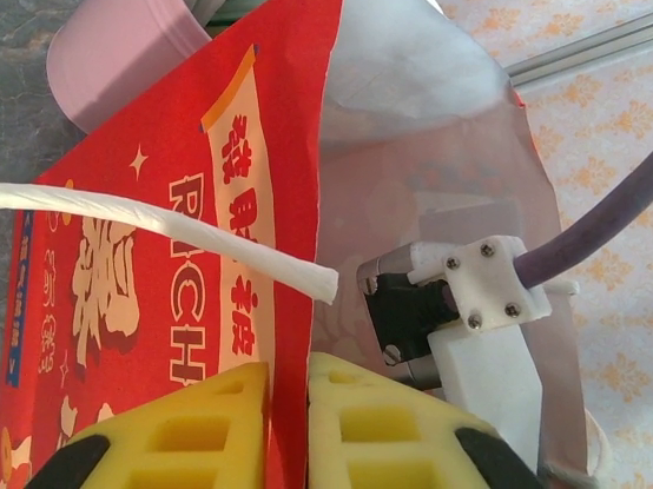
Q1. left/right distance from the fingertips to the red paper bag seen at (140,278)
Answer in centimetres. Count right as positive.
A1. -5.0

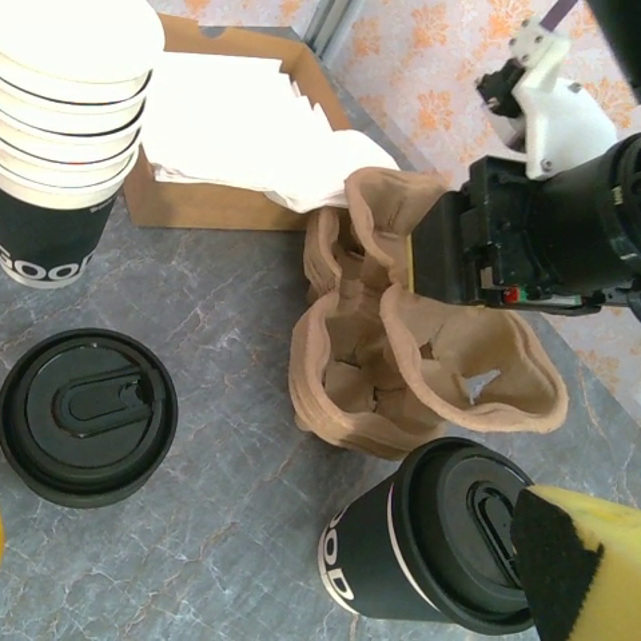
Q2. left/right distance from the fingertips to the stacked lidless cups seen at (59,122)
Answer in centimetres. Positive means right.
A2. -8.7

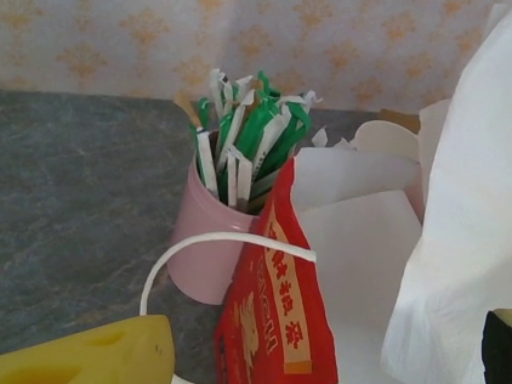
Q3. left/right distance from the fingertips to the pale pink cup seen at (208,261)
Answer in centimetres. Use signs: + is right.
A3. -10.9

